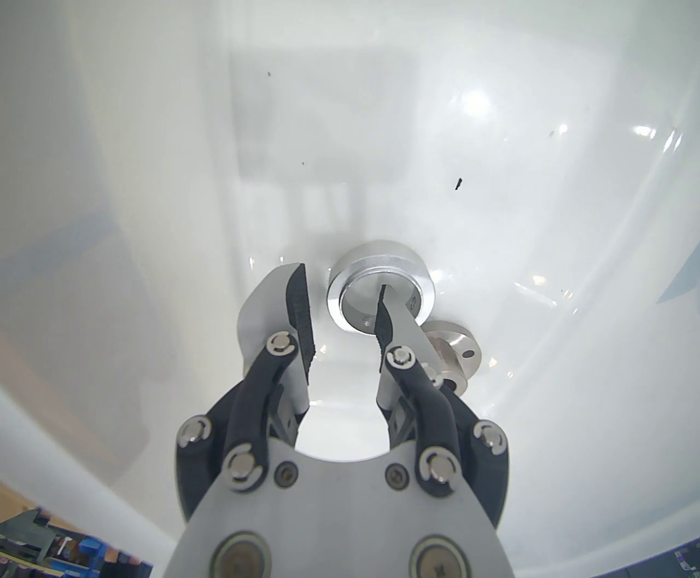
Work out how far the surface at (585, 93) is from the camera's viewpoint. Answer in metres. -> ~0.084 metres
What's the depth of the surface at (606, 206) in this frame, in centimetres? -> ~10.6 centimetres
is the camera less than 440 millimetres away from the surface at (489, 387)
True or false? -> true
